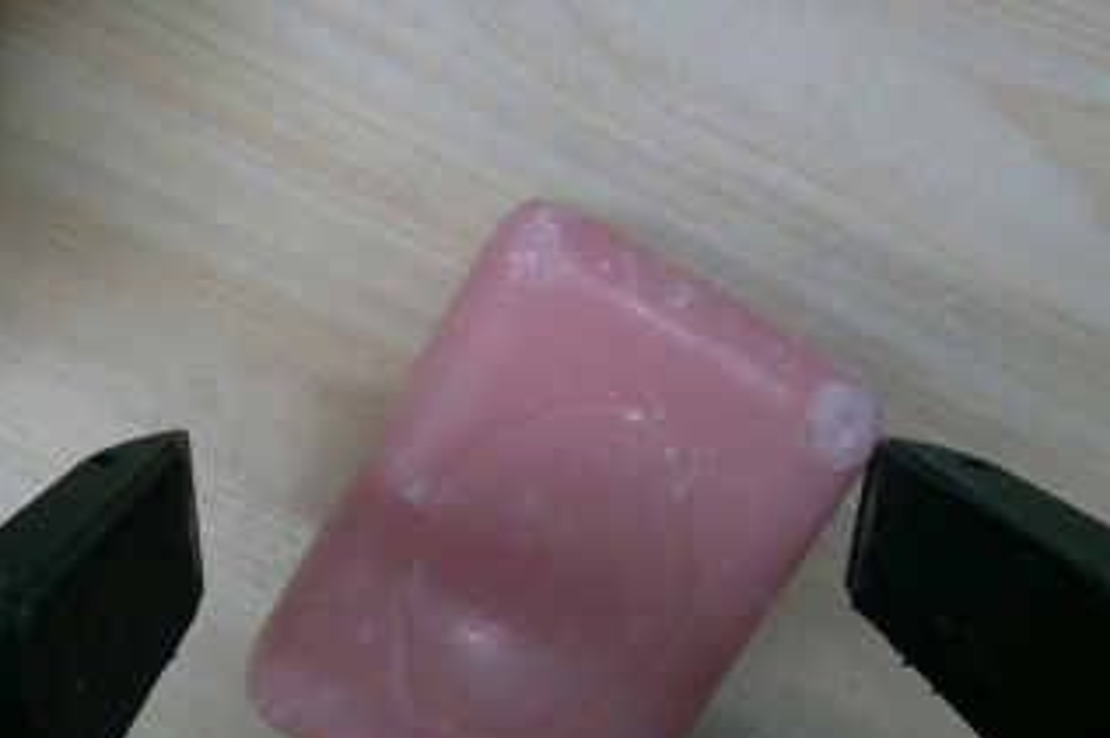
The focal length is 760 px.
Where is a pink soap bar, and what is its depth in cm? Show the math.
Location: (621, 449)
Edge pixels: (381, 441), (735, 653)
Apparent span = √((735 - 381)² + (653 - 441)²) = 413 px
True span ≈ 4.9 cm
Depth = focal length × true span / apparent span = 760 × 4.9 / 413 = 9.0 cm
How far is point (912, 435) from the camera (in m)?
0.11
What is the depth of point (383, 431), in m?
0.10
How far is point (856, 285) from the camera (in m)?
0.11
